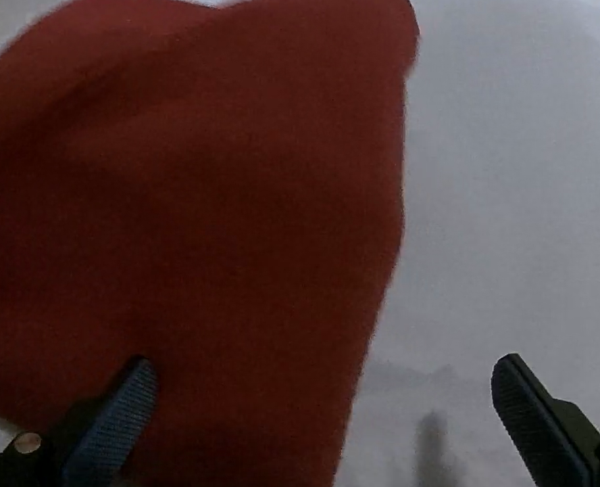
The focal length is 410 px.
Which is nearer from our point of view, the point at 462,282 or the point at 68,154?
the point at 68,154

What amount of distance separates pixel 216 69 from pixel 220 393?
106 mm

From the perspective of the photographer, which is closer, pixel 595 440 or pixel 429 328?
pixel 595 440

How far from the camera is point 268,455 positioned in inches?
3.72

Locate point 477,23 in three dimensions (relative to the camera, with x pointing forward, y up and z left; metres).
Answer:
(0.362, 0.239, -0.188)

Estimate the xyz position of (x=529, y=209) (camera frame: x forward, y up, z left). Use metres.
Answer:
(0.205, 0.020, -0.131)

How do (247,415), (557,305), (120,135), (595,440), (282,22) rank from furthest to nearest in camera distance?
(557,305) → (282,22) → (120,135) → (247,415) → (595,440)

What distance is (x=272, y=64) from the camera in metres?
0.135

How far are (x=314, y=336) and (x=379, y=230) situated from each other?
3.7cm

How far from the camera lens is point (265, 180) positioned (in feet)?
0.379

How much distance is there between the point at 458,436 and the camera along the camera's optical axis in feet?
0.440

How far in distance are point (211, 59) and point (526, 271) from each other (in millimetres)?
173

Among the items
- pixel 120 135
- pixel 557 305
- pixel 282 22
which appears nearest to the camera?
pixel 120 135

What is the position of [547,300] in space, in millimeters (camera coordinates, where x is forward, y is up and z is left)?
(171, -28, -121)

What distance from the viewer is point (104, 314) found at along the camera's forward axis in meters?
0.107

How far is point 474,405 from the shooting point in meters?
0.141

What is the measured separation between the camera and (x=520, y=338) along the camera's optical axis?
6.26 inches

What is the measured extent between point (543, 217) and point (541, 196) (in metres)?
0.018

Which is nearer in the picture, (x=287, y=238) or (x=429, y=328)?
(x=287, y=238)

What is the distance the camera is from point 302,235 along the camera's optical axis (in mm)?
112

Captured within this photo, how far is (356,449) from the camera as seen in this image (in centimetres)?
13.1

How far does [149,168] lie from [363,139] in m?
0.067
